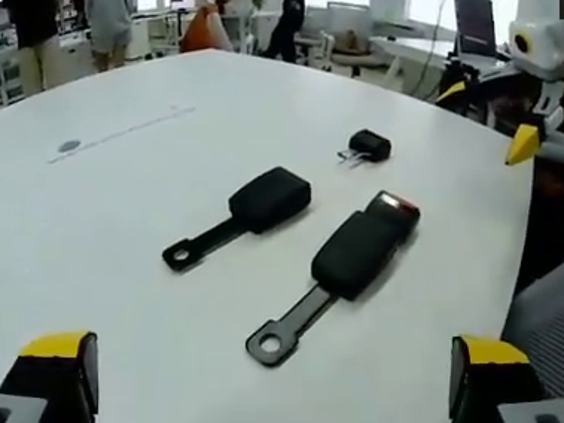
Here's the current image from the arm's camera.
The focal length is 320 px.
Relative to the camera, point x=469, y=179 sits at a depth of 40 cm.
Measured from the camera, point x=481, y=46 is 75 cm away.
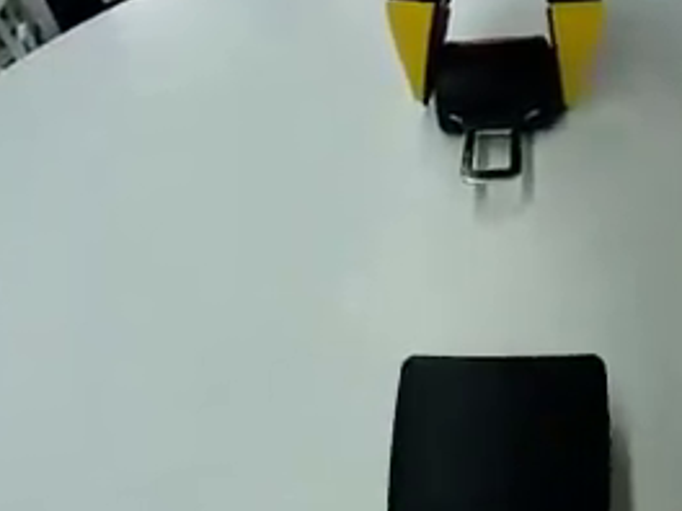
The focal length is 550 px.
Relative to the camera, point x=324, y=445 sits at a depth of 15 cm.
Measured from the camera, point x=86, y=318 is 23 cm away.
